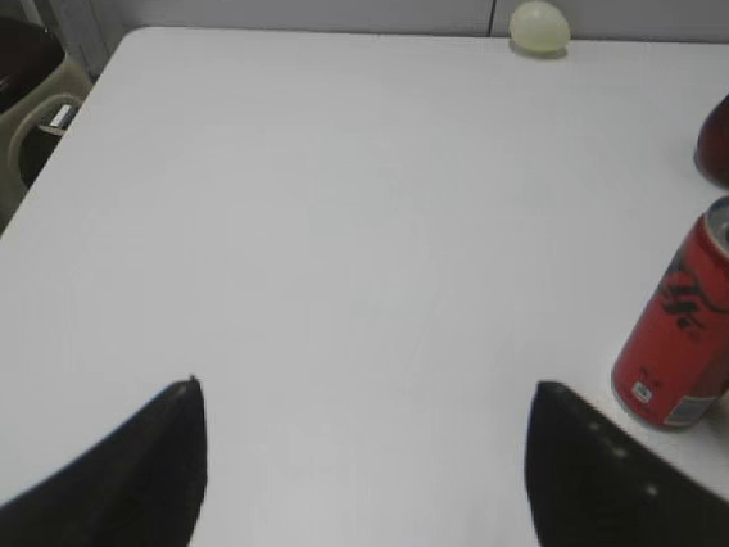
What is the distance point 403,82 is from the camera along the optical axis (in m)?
0.614

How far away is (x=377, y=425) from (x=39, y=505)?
12.29 inches

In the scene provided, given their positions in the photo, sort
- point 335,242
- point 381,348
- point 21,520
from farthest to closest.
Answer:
point 335,242 > point 381,348 > point 21,520

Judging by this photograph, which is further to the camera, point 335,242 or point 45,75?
point 45,75

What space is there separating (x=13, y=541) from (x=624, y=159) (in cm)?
55.5

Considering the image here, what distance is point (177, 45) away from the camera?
65.0cm

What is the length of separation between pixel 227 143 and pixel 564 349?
1.076 ft

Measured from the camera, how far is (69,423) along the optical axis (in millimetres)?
376

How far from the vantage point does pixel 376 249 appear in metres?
0.471

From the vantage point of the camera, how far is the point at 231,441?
37.1 centimetres

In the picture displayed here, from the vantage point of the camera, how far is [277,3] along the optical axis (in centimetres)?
64.8

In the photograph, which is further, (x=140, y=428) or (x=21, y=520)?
(x=140, y=428)

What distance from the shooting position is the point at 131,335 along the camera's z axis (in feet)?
1.366

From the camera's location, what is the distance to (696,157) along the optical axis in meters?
0.545

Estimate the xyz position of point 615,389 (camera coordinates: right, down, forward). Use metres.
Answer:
(0.154, 0.071, 0.393)

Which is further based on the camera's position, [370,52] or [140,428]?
[370,52]

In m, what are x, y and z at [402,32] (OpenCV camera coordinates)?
(0.040, -0.256, 0.669)

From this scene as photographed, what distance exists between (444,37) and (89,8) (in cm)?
38.2

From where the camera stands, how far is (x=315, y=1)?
0.646m

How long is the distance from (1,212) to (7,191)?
0.037 metres

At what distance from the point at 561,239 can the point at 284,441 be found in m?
0.257

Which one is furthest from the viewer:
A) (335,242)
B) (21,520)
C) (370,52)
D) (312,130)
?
(370,52)

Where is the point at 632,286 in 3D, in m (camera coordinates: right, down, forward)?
(0.189, 0.009, 0.451)
